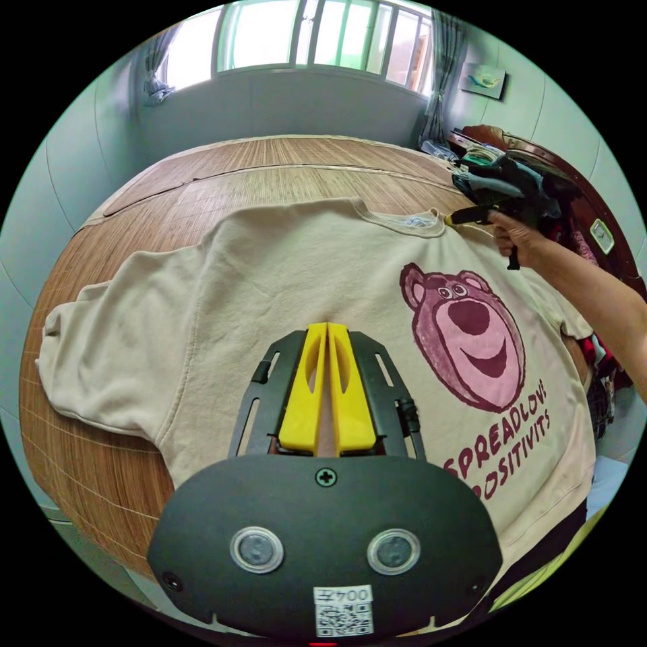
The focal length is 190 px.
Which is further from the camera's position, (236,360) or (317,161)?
(317,161)

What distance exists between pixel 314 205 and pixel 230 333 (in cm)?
23.1

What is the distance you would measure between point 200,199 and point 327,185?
276 mm

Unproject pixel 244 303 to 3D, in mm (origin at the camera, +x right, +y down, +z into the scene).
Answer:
(-82, -27, 181)

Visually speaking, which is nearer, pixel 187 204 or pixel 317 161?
pixel 187 204

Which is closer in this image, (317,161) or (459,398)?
(459,398)

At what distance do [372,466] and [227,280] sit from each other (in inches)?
8.05

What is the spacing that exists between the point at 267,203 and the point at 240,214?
11.6cm

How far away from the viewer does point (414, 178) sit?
0.481 meters

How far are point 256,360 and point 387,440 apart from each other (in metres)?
0.128

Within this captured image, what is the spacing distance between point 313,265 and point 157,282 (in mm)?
201

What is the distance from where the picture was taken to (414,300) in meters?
0.210

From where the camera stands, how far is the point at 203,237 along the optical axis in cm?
21.7

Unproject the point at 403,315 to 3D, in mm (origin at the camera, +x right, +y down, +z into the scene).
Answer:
(85, -16, 197)

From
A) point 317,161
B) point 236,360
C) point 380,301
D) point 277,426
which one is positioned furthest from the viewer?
point 317,161

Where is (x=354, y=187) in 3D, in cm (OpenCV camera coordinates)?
(6.6, -31.8, 35.4)

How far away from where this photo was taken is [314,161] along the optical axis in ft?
1.452

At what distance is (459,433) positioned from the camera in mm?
140

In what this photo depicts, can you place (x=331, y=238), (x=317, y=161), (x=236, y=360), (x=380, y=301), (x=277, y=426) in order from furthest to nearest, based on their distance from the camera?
(x=317, y=161)
(x=331, y=238)
(x=380, y=301)
(x=236, y=360)
(x=277, y=426)

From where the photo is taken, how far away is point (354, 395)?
0.260ft

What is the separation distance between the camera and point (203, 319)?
16.5 cm

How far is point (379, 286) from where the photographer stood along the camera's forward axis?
0.694ft

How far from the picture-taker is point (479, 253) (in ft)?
0.995
